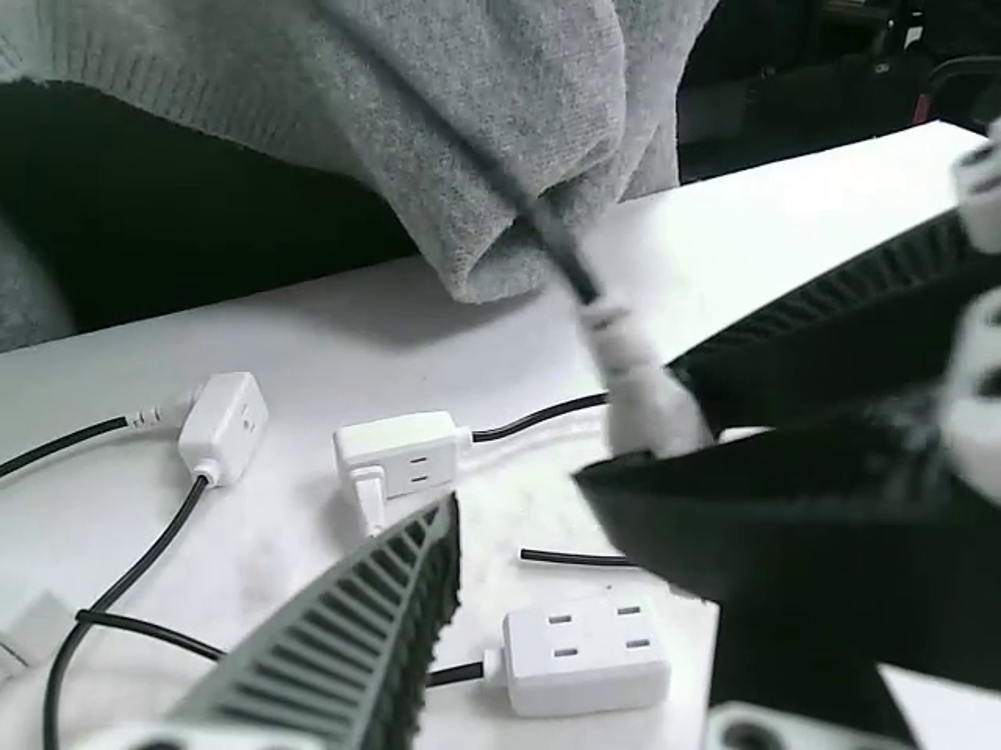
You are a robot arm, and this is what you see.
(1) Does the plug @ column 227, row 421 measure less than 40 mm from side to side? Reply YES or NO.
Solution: YES
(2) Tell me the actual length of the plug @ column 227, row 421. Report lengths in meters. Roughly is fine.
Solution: About 0.04 m
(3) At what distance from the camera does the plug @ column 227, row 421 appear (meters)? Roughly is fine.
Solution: About 0.26 m
